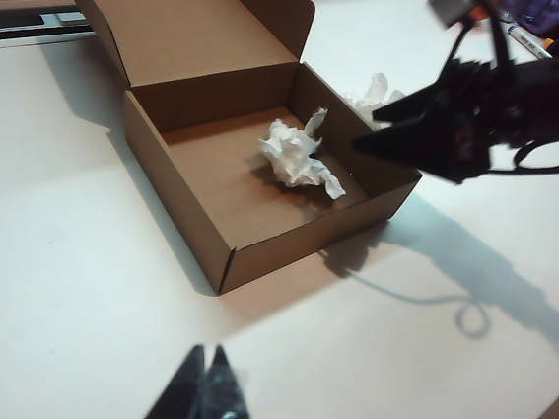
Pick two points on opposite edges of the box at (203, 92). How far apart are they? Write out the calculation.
True size ≈ 22.2 cm
Endpoints: (126, 138), (308, 31)
Size in the image = √((308 - 126)² + (138 - 31)²) = 211 px
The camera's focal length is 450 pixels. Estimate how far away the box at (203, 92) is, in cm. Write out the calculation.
Distance from the camera = focal length · true size / size in the image = 450 · 22.2 / 211 = 47.3 cm
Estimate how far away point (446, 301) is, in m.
0.395
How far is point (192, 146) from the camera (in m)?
0.449
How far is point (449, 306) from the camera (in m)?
0.392
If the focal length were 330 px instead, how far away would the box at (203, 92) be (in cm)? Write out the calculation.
Distance from the camera = focal length · true size / size in the image = 330 · 22.2 / 211 = 34.7 cm
